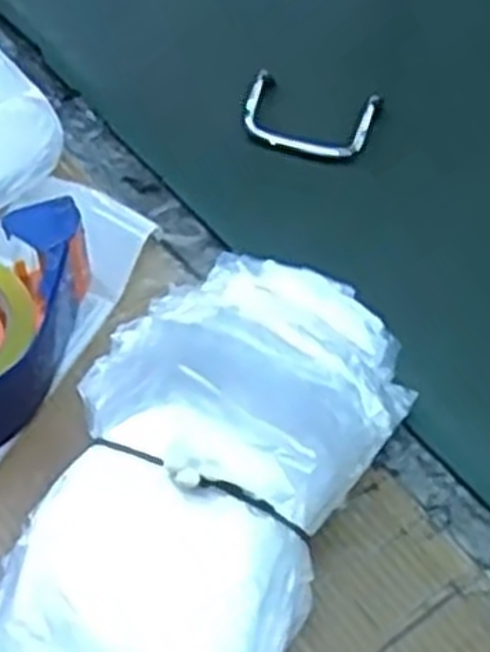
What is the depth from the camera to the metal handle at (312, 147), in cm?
73.7
